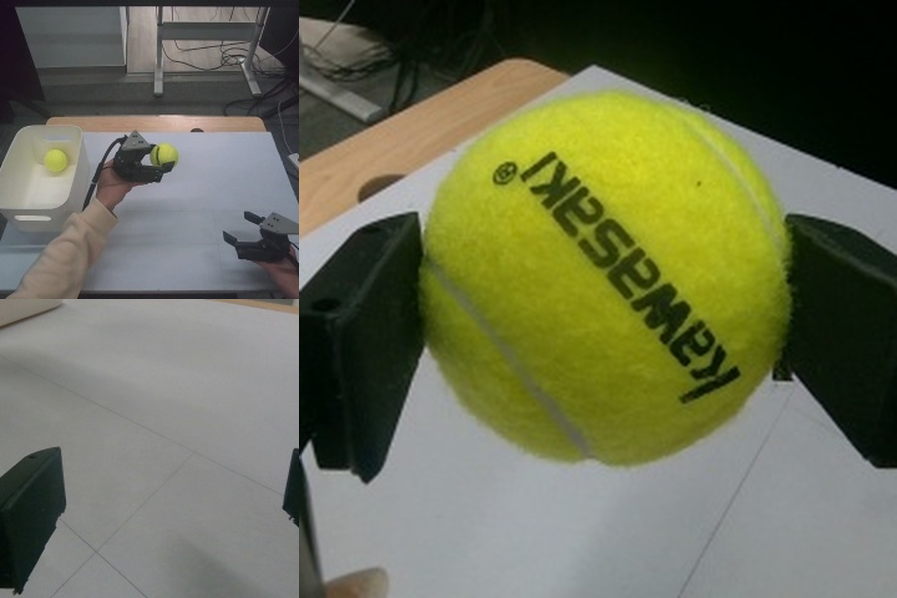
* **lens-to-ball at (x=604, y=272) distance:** 8.8 centimeters
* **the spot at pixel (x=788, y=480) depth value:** 27.0 centimeters
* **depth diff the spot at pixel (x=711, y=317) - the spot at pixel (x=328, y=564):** -12.3 centimeters
